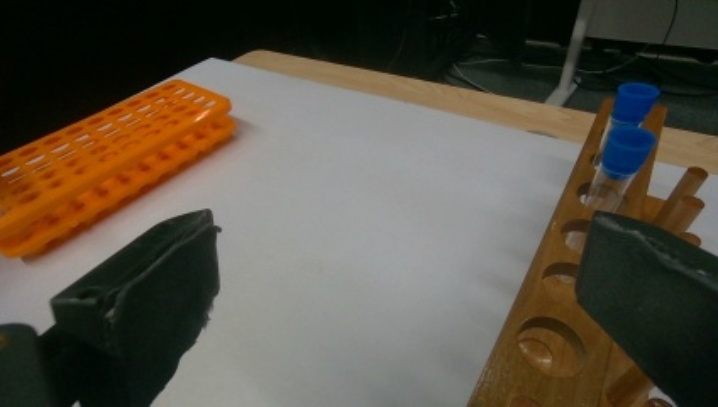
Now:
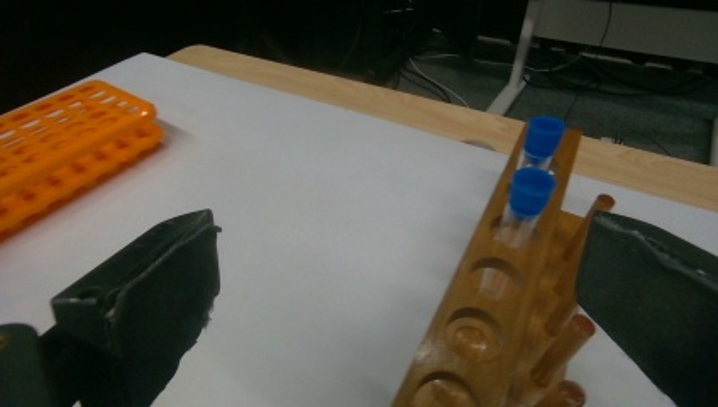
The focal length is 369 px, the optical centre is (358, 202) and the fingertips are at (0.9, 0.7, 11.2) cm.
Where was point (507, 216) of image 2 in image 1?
[595, 182]
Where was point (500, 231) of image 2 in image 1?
[589, 198]
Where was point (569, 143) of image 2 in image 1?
[657, 113]
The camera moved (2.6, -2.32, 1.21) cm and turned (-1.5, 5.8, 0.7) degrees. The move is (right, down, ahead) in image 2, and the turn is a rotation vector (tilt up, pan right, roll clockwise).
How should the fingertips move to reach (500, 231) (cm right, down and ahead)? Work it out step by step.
Same point in image 1: (589, 198)
Lens distortion: small
Corrected for the turn = (589, 198) rotated by (1.5, -5.8, -0.7) degrees = (540, 186)
Shift in y = 186 - 231 = -45 px
Pixels from centre = 186 - 202 = -16 px
Depth = (focal length * move down - pixels from centre * move ahead) / shift = (369 * (-2.32) - (-16) * 1.21) / (-45) = (-856.08 - (-19.36)) / (-45) = -836.72 / (-45) = 18.6 cm
Right of the camera = (x - centre x) * depth / focal length = (500 - 358) * 18.6 / 369 = 7.2 cm
Down from the camera = (y - centre y) * depth / focal length = (231 - 202) * 18.6 / 369 = 1.5 cm
From the fingertips = (right, down, depth) - fingertips = (7.2, 1.5, 18.6) - (0.9, 0.7, 11.2) = (6.3, 0.8, 7.4) cm
If I closed now, would that point be between the fingertips? no
